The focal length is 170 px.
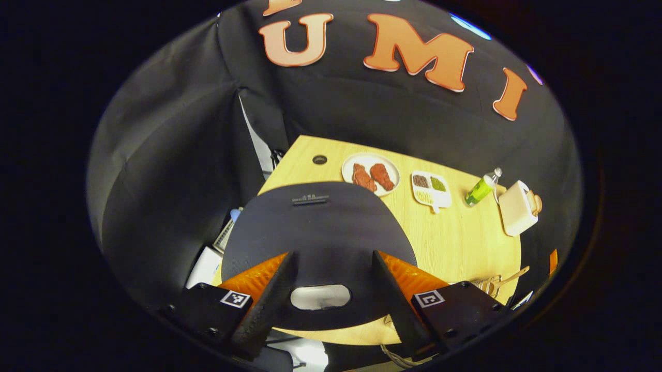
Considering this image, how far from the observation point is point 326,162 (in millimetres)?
619

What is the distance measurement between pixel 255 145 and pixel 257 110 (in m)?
0.373

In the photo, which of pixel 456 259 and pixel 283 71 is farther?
pixel 283 71

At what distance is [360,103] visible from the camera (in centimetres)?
53.4

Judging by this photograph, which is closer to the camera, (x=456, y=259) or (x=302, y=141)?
(x=456, y=259)

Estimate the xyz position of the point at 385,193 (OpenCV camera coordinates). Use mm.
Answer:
(166, 17, 493)

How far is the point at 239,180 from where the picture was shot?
1.034 meters

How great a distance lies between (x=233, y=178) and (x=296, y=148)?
58.0 cm

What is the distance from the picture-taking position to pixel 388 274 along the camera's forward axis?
0.103m

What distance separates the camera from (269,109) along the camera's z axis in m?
0.758

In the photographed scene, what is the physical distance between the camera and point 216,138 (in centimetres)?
65.9

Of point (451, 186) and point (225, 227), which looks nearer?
point (451, 186)

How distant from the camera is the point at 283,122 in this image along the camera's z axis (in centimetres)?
81.0

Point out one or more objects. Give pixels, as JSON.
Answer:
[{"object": "dark rice cooker", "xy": [321, 227]}]

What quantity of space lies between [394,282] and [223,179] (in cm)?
104.5

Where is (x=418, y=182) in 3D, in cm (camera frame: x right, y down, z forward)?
(30.9, -2.7, 53.0)

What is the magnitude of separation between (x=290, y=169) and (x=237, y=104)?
58.6cm

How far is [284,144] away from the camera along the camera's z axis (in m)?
0.992
